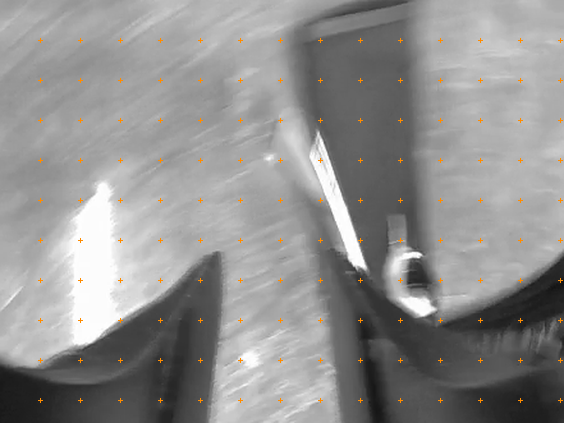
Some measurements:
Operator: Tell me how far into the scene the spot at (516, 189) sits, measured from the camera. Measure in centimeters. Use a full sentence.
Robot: The camera is separated from the spot at (516, 189) by 44.6 cm.
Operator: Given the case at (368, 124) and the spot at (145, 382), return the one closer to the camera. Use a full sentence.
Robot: Comparing how far the case at (368, 124) and the spot at (145, 382) are from the camera, the nearer is the spot at (145, 382).
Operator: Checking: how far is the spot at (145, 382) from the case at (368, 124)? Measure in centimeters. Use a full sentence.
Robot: The spot at (145, 382) and the case at (368, 124) are 25.5 cm apart.
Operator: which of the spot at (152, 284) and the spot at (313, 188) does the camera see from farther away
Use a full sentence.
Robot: Between the spot at (152, 284) and the spot at (313, 188), the greater distance from the camera belongs to the spot at (313, 188).
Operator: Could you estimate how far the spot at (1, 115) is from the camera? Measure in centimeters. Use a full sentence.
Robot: Measured from the camera, the spot at (1, 115) is 20.3 cm away.
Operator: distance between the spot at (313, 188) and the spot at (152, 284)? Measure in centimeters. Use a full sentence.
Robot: The straight-line distance between the spot at (313, 188) and the spot at (152, 284) is 10.8 cm.
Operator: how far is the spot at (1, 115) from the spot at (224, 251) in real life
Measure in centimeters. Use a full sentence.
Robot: The Euclidean distance from the spot at (224, 251) to the spot at (1, 115) measures 12.6 cm.
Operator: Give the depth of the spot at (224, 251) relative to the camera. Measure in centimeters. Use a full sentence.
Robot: The scene depth at the spot at (224, 251) is 27.4 cm.
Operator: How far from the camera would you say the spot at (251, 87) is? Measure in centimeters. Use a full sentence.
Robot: The spot at (251, 87) sits 27.1 cm from the camera.
